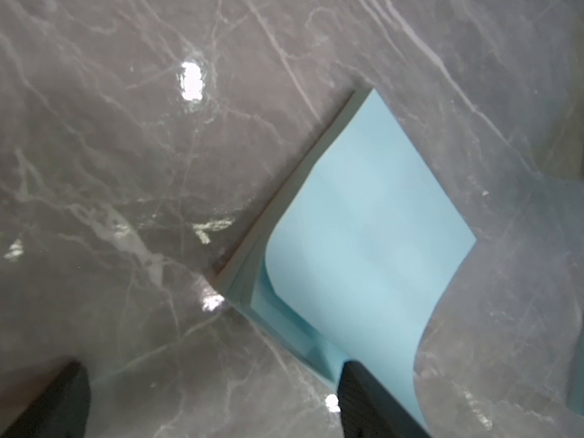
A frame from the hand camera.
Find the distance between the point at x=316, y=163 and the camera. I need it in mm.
110 millimetres

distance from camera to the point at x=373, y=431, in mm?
92 millimetres

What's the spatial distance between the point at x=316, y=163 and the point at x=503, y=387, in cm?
15.9 centimetres

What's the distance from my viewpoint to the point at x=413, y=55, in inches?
5.2 inches

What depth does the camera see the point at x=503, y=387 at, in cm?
20.5 centimetres

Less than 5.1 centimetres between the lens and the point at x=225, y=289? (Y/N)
N

